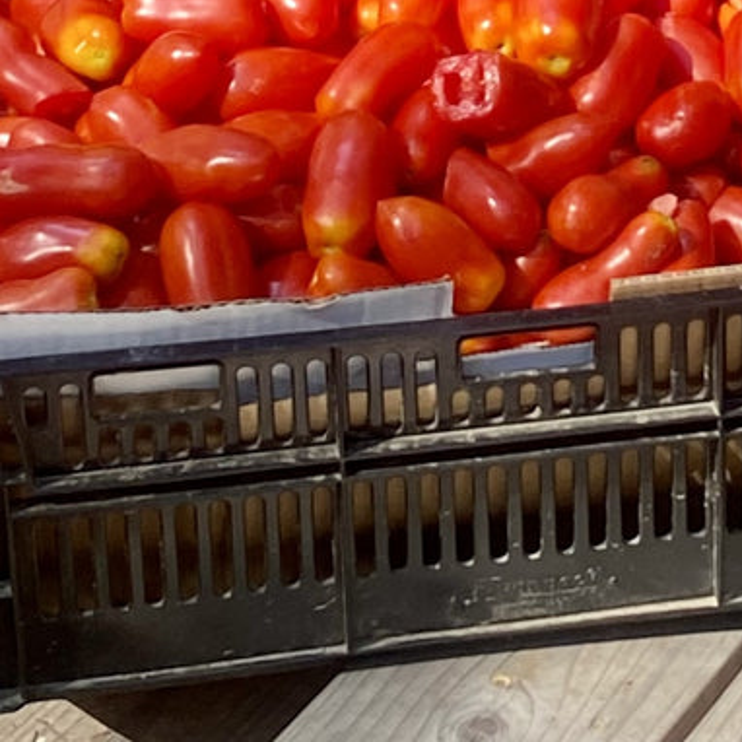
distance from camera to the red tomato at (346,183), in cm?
132
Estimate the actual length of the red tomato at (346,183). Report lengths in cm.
8
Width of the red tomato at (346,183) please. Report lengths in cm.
4
